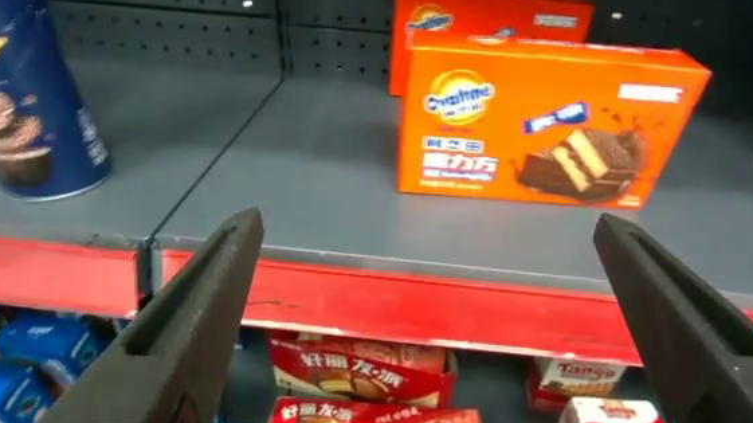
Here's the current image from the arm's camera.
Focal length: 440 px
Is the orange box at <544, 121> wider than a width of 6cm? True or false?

True.

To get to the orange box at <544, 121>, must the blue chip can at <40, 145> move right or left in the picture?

right

